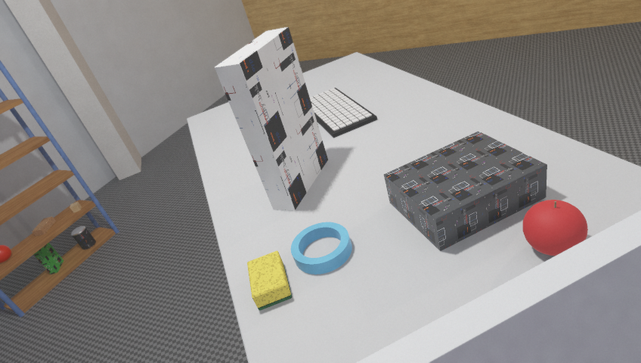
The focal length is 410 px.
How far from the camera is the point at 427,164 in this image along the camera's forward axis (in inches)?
29.13

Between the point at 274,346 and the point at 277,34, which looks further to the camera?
the point at 277,34

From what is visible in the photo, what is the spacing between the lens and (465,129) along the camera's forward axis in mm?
935

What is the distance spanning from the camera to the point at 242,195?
3.137ft

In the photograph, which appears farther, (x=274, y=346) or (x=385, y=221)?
(x=385, y=221)

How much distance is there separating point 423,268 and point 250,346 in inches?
11.16

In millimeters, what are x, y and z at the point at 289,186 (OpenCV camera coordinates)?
(-63, 10, 827)

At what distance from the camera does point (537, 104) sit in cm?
221.7

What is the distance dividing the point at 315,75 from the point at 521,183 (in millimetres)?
1024

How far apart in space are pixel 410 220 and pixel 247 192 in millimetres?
408

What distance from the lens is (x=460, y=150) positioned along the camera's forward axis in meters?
0.747

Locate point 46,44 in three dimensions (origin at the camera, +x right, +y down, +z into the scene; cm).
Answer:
(-157.8, -79.0, 236.6)

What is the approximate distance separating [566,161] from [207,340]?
128.1 centimetres

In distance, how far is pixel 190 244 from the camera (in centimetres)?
200.1

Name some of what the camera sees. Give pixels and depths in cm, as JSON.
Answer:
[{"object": "sponge", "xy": [268, 280], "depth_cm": 65.2}, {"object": "box", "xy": [275, 116], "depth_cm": 78.0}]

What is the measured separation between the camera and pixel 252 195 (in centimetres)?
94.5

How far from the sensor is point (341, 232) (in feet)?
2.352
